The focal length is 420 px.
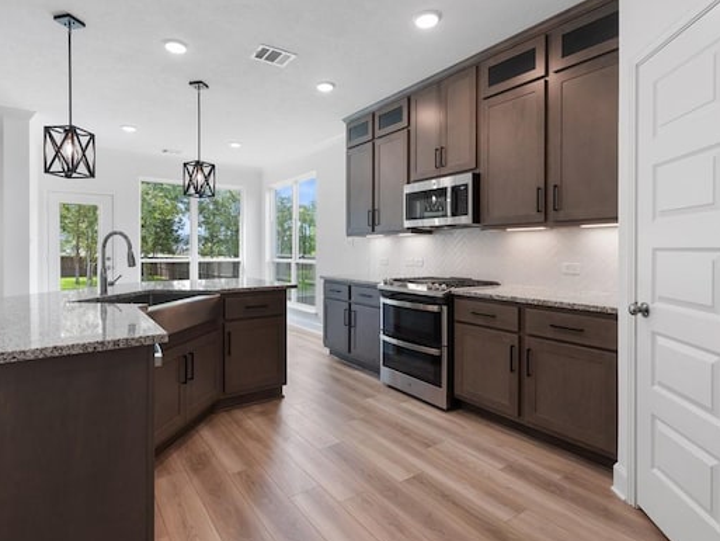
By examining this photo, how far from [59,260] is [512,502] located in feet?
20.0

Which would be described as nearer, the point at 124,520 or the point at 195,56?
the point at 124,520

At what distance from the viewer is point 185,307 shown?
96.6 inches

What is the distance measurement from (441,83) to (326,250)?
2936 mm

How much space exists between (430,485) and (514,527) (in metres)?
0.43

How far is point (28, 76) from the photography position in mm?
3340

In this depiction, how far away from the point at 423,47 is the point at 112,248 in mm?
4956

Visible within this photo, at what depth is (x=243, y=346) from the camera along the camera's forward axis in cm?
316

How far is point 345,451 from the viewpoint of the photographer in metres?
2.51

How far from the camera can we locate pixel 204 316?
8.94ft

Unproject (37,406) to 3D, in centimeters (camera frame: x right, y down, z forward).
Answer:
(-91, 38, 114)

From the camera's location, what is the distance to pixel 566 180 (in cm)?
277

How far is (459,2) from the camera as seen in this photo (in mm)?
2547

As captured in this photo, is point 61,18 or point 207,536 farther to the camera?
point 61,18

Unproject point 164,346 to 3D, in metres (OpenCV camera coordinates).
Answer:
(-1.11, 0.43, 2.33)

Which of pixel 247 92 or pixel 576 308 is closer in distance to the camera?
pixel 576 308

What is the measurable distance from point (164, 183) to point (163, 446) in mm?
5063

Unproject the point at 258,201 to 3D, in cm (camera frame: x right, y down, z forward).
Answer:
(-182, -123, 743)

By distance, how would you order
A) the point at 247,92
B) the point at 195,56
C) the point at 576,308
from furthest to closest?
the point at 247,92, the point at 195,56, the point at 576,308

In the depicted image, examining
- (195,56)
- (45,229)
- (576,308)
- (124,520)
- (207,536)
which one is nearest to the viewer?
(124,520)

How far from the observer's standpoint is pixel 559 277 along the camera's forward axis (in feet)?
10.4

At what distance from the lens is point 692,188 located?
5.45 feet

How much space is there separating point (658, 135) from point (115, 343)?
2.24 metres
